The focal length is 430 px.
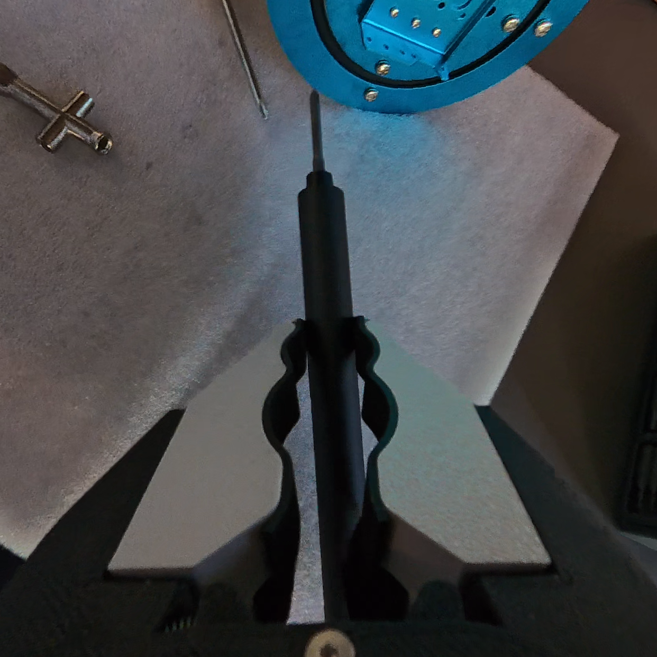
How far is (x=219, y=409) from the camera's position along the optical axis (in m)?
0.094

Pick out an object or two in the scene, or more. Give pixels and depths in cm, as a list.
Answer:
- black precision screwdriver [325, 293]: 14.3 cm

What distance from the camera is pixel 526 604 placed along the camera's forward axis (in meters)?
0.056

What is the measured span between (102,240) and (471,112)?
0.606 ft

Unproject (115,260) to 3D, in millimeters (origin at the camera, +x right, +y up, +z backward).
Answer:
(-81, 25, -165)

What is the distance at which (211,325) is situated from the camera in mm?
166

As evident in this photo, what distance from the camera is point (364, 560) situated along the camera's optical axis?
0.411ft

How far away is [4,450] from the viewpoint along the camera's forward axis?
140 mm

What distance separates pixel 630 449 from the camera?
0.193 m

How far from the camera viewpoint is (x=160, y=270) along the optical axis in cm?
16.8

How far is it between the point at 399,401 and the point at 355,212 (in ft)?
0.394

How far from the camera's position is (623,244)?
0.744ft

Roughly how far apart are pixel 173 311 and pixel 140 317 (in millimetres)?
12

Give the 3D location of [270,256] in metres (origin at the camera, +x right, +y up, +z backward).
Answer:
(-0.024, 0.028, -0.179)

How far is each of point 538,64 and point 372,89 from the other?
0.390ft
